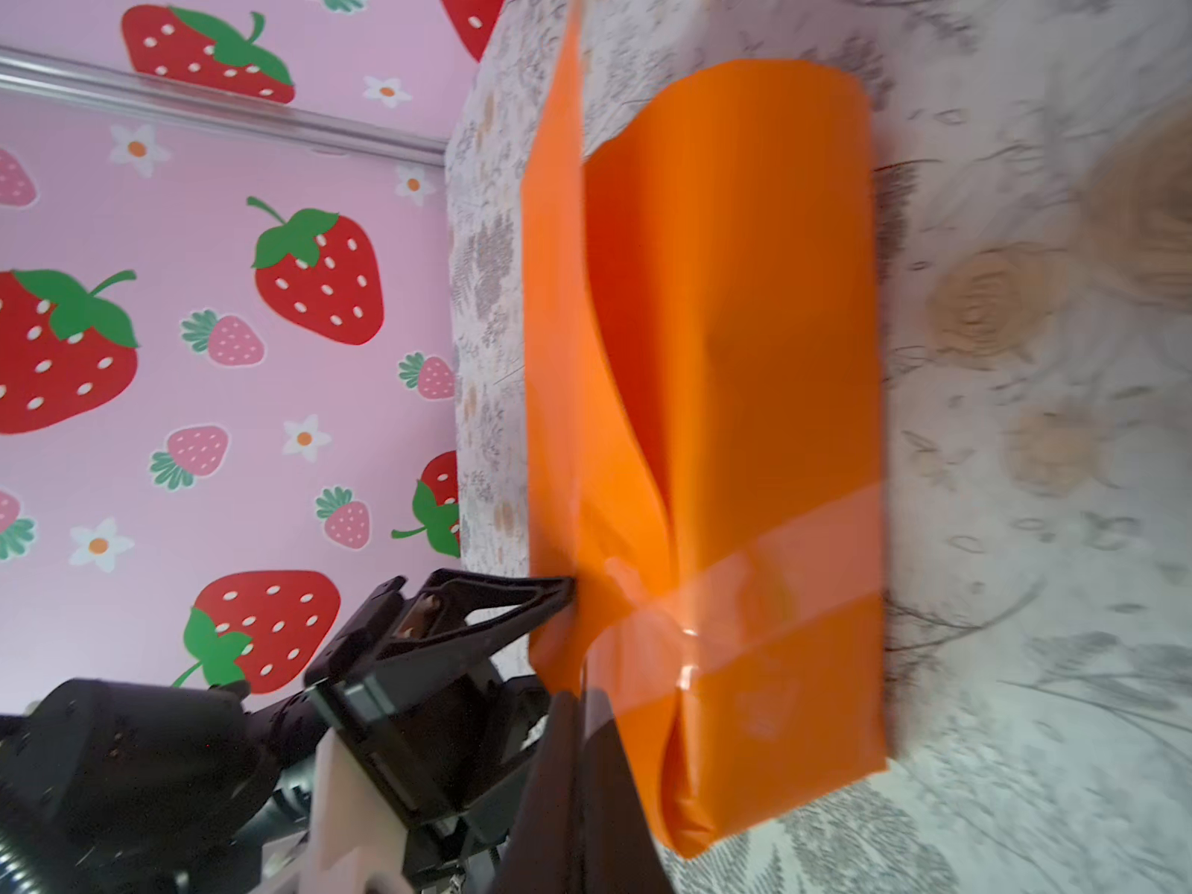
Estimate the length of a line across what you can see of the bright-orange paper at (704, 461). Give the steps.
True size ~ 19.1 cm
Edge pixels: (696, 75), (713, 840)
Apparent size = sqrt((713 - 696)**2 + (840 - 75)**2) = 765 px
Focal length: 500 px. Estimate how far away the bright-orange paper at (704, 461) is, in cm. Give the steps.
Distance from the camera = focal length * true size / apparent size = 500 * 19.1 / 765 = 12.5 cm
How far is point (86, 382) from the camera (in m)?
0.621
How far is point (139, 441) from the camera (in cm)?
64.6
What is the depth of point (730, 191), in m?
0.129
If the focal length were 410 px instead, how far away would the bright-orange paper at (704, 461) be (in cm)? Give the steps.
Distance from the camera = focal length * true size / apparent size = 410 * 19.1 / 765 = 10.2 cm
